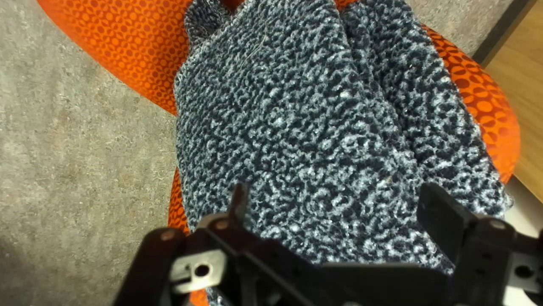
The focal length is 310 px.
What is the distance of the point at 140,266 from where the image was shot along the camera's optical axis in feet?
0.306

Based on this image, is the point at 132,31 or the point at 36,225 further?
the point at 36,225

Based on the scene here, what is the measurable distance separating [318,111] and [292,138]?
3.5 cm

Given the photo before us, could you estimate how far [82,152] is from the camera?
1.360 m

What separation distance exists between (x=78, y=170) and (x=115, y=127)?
1.050 ft

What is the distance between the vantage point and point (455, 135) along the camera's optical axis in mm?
274

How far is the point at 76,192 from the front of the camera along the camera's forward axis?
1495 millimetres

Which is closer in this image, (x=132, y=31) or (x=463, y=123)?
(x=463, y=123)

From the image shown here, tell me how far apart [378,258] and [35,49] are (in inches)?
51.67

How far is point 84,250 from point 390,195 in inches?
77.70

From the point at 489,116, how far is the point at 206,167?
11.23 inches

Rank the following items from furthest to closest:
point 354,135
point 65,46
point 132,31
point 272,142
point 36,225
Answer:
point 36,225
point 65,46
point 132,31
point 272,142
point 354,135

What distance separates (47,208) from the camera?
60.95 inches

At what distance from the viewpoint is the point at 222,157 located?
337 mm

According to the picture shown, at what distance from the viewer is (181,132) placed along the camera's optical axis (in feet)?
1.293

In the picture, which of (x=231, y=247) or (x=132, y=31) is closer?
(x=231, y=247)

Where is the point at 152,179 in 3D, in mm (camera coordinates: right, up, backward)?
(-569, -126, -1490)

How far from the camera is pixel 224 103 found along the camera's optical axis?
354 millimetres

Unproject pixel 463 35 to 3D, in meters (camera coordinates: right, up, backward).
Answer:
(0.711, 0.438, -1.155)

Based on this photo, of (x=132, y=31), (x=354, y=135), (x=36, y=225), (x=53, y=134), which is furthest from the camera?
(x=36, y=225)

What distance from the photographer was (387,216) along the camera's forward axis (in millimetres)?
255

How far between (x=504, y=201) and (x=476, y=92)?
109 millimetres

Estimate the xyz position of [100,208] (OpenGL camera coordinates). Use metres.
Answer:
(-0.865, -0.280, -1.576)
